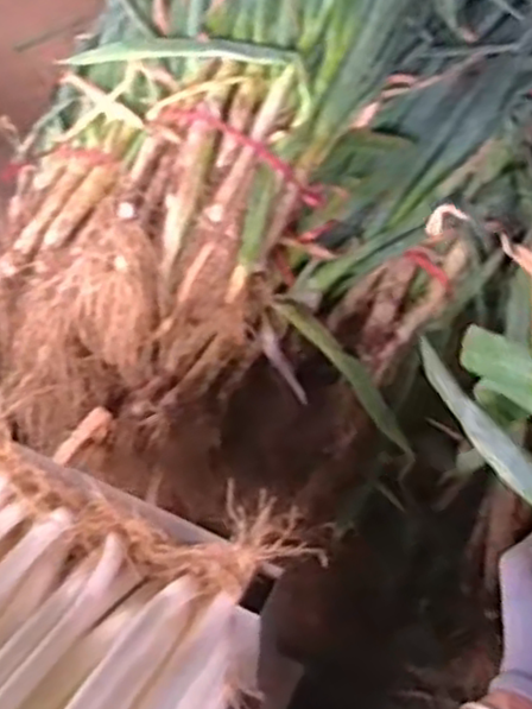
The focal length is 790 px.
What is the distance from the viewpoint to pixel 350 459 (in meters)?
0.93

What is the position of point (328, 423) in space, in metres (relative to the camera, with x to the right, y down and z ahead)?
(0.071, 0.080, 0.932)

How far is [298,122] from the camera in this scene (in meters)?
0.92

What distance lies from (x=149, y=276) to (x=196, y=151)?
0.15 metres

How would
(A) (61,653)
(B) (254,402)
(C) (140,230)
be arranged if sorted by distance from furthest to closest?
(B) (254,402), (C) (140,230), (A) (61,653)

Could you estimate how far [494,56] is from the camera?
1131 millimetres

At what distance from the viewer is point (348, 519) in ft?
3.01

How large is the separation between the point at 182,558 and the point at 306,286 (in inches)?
16.74

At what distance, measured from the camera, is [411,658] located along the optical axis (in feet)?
2.84

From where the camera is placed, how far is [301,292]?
37.24 inches

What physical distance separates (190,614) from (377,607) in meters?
0.36

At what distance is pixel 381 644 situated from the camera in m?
0.87

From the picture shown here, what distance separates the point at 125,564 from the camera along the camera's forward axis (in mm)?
606

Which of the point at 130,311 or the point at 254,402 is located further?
the point at 254,402

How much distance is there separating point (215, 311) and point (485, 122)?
447mm

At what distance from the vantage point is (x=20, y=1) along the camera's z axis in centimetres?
166.7

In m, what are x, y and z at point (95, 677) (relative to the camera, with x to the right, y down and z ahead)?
(-0.114, 0.214, 0.526)

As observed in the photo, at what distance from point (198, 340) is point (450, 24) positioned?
61.9cm

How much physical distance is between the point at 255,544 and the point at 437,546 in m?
0.41

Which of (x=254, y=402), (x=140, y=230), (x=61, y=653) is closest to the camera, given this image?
(x=61, y=653)

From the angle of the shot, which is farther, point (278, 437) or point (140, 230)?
point (278, 437)

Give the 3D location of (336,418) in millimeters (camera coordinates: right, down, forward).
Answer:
(81, 74, 933)

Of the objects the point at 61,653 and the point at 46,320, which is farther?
the point at 46,320
